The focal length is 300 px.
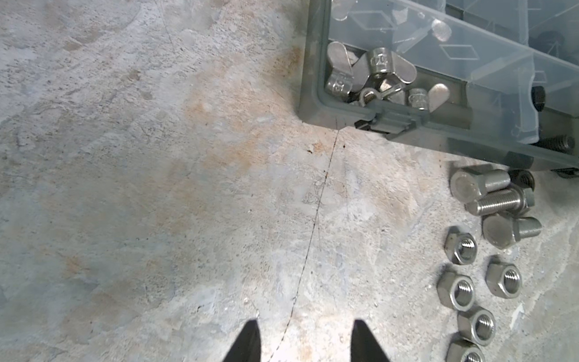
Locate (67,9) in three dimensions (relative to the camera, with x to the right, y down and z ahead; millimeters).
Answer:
(-126, -92, 173)

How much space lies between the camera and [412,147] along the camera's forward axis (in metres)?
0.229

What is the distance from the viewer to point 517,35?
19.7 cm

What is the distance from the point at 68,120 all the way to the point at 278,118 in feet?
0.388

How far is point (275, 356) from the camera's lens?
0.621ft

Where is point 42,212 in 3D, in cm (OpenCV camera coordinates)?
(-12.7, 1.5, 16.4)

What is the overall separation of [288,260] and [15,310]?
0.139 m

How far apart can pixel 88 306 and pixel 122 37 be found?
0.141 m

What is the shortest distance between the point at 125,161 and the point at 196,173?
0.126 feet

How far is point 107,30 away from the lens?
178mm

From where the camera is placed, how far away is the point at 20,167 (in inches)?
6.39

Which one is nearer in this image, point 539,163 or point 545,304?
point 539,163

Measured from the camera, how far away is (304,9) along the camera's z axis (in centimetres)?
21.4

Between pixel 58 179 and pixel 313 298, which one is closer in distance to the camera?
pixel 58 179

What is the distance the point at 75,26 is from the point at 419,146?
0.237 m

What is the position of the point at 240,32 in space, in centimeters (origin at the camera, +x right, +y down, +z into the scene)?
(-3.3, -9.4, 19.9)

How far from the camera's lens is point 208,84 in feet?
0.627

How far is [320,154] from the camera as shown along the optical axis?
208 millimetres

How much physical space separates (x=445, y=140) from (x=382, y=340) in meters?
0.135

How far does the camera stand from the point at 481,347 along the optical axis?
9.11 inches

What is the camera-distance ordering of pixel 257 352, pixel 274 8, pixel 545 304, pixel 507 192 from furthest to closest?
pixel 545 304 > pixel 507 192 > pixel 274 8 > pixel 257 352

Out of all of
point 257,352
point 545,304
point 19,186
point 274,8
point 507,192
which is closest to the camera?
point 257,352

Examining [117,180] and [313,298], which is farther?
[313,298]
